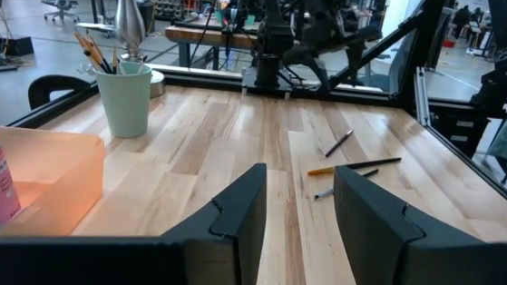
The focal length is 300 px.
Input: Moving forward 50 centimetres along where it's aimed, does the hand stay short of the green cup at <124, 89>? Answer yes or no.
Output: no
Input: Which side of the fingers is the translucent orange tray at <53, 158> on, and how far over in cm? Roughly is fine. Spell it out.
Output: left by twenty-seven centimetres
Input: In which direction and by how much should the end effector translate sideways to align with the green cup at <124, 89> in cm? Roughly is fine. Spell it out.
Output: left by twenty-four centimetres
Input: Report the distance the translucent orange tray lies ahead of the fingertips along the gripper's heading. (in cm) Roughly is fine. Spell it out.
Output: twenty-two centimetres
